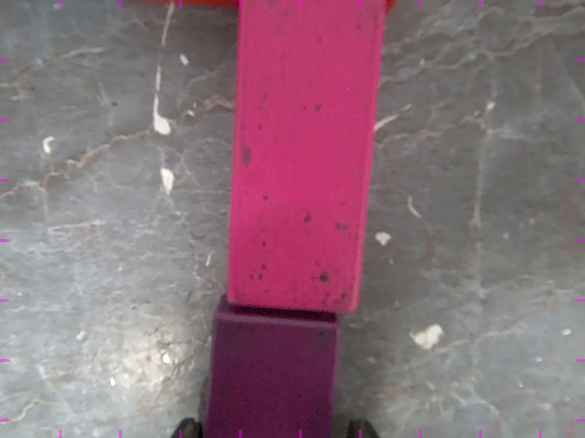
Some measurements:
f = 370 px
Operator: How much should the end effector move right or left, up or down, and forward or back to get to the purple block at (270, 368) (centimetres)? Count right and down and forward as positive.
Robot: (-0.3, -2.6, -0.4)
